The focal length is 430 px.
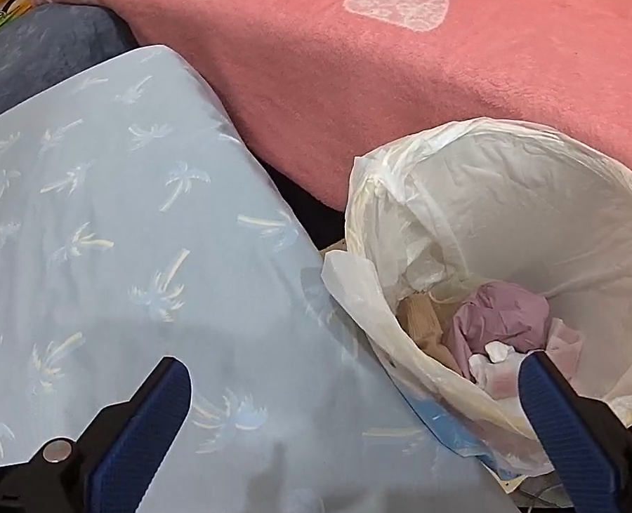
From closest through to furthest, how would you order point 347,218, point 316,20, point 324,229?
point 347,218
point 316,20
point 324,229

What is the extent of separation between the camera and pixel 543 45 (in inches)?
13.53

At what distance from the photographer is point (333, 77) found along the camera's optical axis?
0.41 meters

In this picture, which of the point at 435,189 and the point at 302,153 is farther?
the point at 302,153

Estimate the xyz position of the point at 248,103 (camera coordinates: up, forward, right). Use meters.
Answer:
(0.196, 0.529, -0.089)

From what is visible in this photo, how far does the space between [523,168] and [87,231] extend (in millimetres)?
356

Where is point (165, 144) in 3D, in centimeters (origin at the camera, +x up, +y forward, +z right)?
(9.5, 35.0, -13.2)

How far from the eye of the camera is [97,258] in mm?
284

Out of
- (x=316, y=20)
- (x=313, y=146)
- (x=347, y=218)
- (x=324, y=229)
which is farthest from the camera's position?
(x=324, y=229)

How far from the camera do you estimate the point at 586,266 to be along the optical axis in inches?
13.04

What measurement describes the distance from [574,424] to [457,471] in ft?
0.44

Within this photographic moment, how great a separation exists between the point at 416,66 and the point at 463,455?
309 millimetres

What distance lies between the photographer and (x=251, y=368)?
23.1 cm

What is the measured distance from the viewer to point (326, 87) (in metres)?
0.42

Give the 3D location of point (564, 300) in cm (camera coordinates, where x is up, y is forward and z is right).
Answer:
(-4.5, 36.7, 23.8)

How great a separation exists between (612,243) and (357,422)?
26.0 cm

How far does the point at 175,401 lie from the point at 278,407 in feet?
0.39

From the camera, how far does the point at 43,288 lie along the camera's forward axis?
272mm

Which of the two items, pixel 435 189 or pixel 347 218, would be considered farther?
pixel 435 189

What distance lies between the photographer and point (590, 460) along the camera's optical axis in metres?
0.07

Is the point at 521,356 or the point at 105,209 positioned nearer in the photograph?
the point at 105,209

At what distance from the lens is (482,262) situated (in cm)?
41.2

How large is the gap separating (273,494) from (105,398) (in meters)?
0.11
